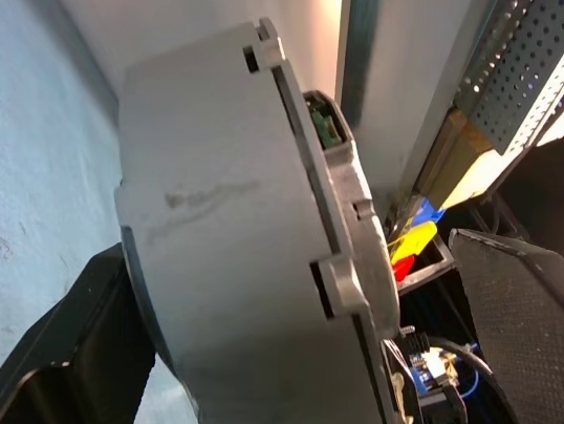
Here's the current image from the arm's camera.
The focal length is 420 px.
measured depth of the surface at <241, 27> ... 8.8 cm.
camera range to the housing at <236, 271> ... 6.5 cm.
camera range to the surface at <57, 242> ... 27.1 cm.
camera-to-surface at <344, 346> distance ... 6.7 cm.
the surface at <260, 362> camera distance ... 6.8 cm.
estimated depth of the surface at <221, 49> ... 8.4 cm.
distance from camera to the surface at <232, 195> ... 6.7 cm.
